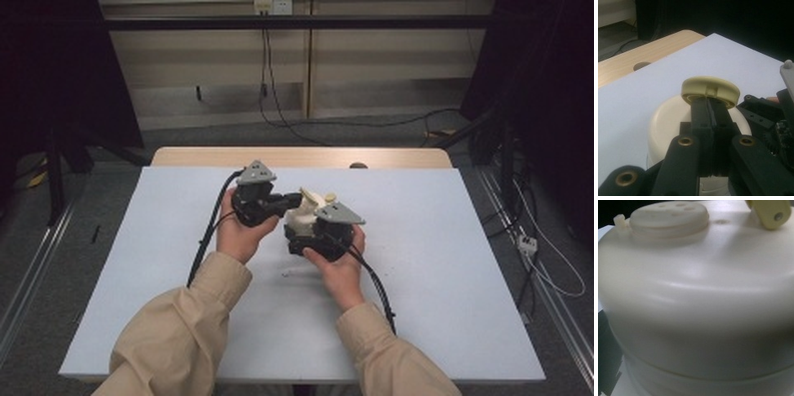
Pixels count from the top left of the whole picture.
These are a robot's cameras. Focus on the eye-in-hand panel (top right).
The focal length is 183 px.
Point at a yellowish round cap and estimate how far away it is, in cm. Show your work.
Pixel: (710, 88)
Edge pixels: (681, 88), (740, 95)
Apparent span = √((740 - 681)² + (95 - 88)²) = 59 px
Actual span ≈ 3.5 cm
Distance = focal length × actual span / apparent span = 183 × 3.5 / 59 = 10.9 cm
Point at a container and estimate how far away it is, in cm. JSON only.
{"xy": [667, 122], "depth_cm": 13.0}
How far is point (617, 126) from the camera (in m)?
0.263
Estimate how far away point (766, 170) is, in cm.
5.6
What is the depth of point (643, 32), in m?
1.620
